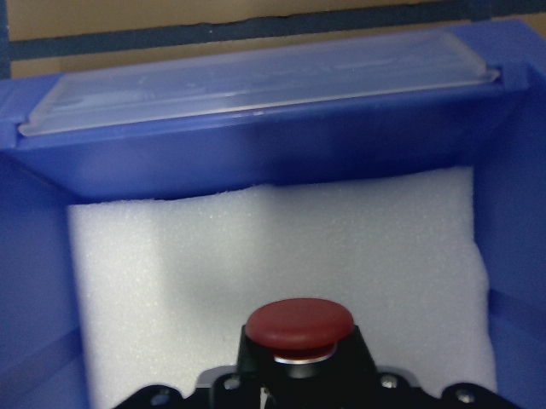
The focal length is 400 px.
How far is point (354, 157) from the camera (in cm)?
15.6
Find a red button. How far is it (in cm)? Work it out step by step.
Pixel: (296, 327)
Edge pixels: (246, 328), (353, 328)
Span in the image = 353 − 246 = 107 px
Real span ≈ 3.7 cm
Distance = focal length × real span ÷ span in the image = 400 × 3.7 ÷ 107 = 13.8 cm
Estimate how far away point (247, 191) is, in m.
0.168
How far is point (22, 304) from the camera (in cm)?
13.7
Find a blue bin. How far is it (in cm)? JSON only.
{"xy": [334, 128], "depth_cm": 13.7}
